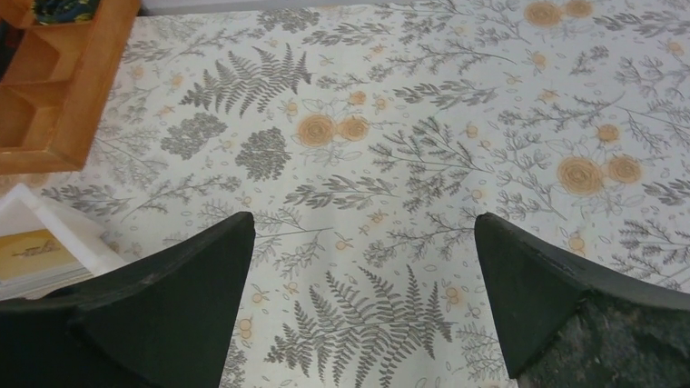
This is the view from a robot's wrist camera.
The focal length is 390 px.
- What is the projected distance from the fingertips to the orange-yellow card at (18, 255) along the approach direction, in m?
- 0.074 metres
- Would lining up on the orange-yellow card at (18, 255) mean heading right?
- no
